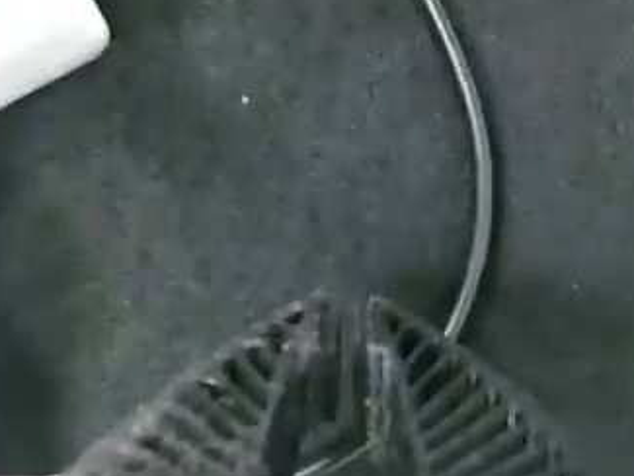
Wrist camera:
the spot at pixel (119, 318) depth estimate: 16.5 centimeters.
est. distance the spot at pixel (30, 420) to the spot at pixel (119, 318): 2.3 centimeters.
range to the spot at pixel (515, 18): 15.9 centimeters.
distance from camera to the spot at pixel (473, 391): 11.0 centimeters.
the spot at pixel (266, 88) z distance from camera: 16.3 centimeters.
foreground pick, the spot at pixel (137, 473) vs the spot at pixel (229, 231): The spot at pixel (137, 473).
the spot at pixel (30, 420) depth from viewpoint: 16.5 centimeters.
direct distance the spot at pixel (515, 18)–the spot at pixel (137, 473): 10.5 centimeters.
